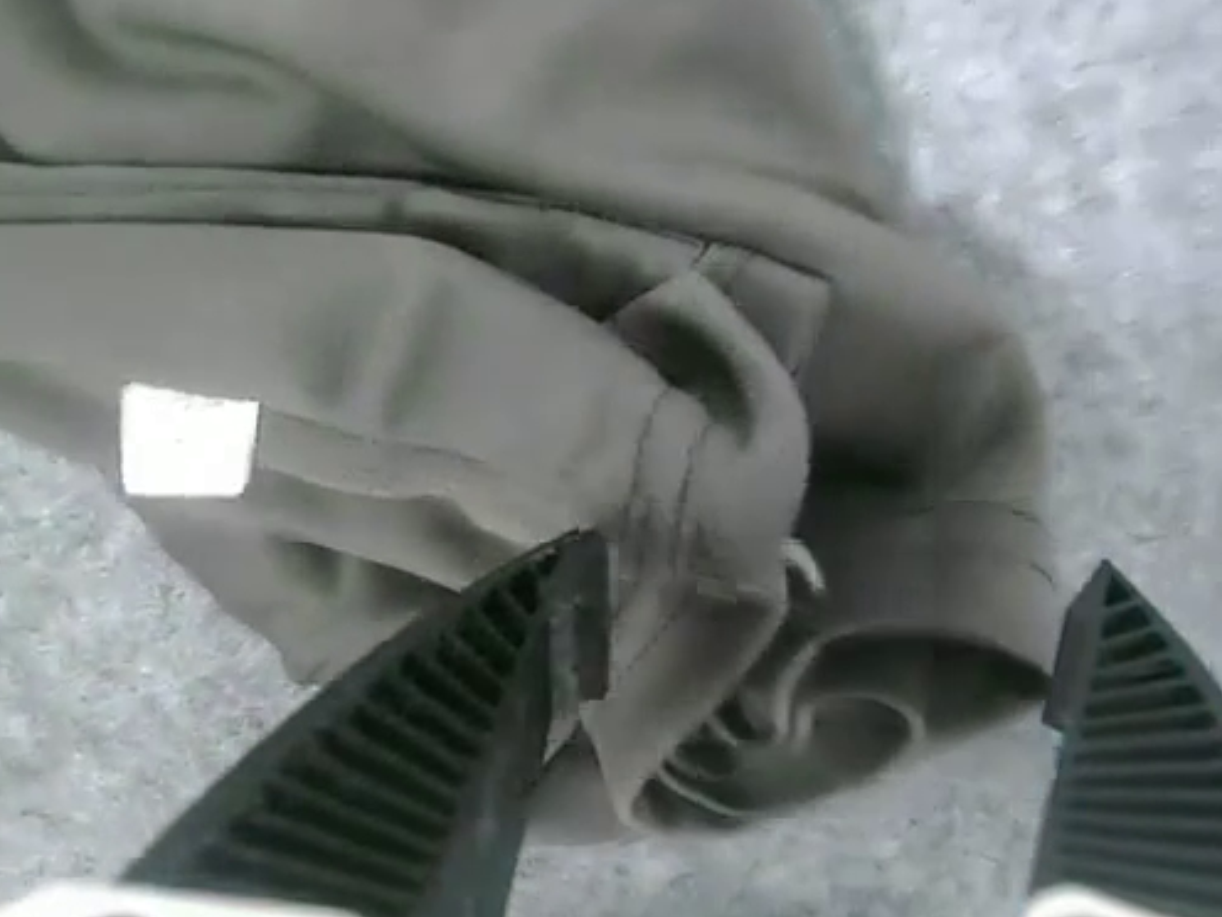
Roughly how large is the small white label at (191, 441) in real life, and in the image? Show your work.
True span ~ 1.9 cm
Edges: (120, 439), (256, 444)
Span in the image = sqrt((256 - 120)**2 + (444 - 439)**2) = 136 px
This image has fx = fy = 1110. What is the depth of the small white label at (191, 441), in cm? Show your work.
Distance from the camera = focal length * true span / span in the image = 1110 * 1.9 / 136 = 15.5 cm
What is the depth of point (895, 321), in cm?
15.9
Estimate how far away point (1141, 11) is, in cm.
17.3
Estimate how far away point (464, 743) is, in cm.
9.7
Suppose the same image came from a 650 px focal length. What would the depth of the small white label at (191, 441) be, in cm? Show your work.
Distance from the camera = focal length * true span / span in the image = 650 * 1.9 / 136 = 9.1 cm
